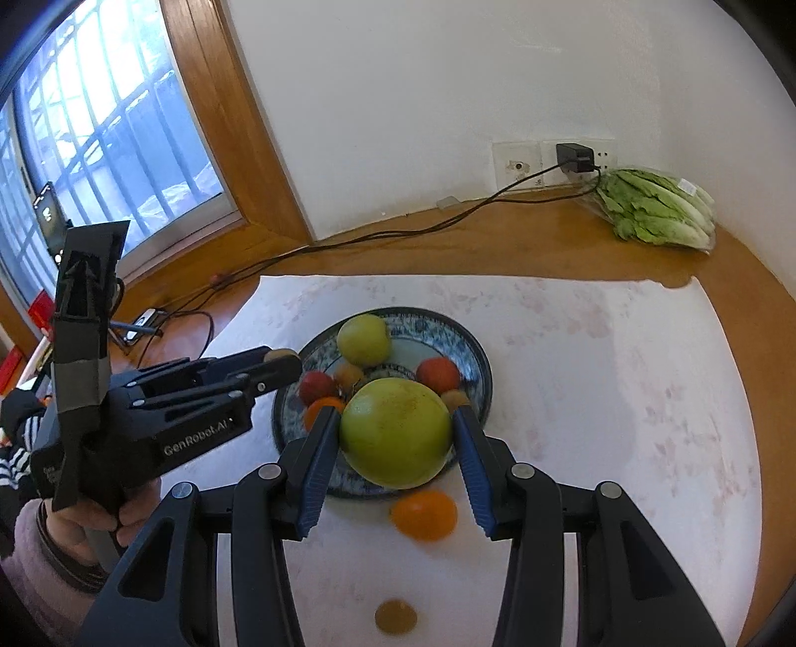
Q1. Which way does the wall socket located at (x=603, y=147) slide in the picture if it's pulled away from the big green fruit located at (x=396, y=432), right or left?
(1) right
(2) left
A1. (1) right

Q2. If you spun the picture half a turn, which of the wall socket or the big green fruit located at (x=396, y=432) would sit higher in the frame?
(1) the big green fruit
(2) the wall socket
A2. (1) the big green fruit

Q3. To swap the wall socket and the big green fruit located at (x=396, y=432), which way should someone at the camera slide the wall socket, left or right?
(1) left
(2) right
A3. (1) left

Q4. If the big green fruit located at (x=396, y=432) were moved to exactly where the wall socket is, would it look smaller in the photo?
(1) no
(2) yes
A4. (2) yes

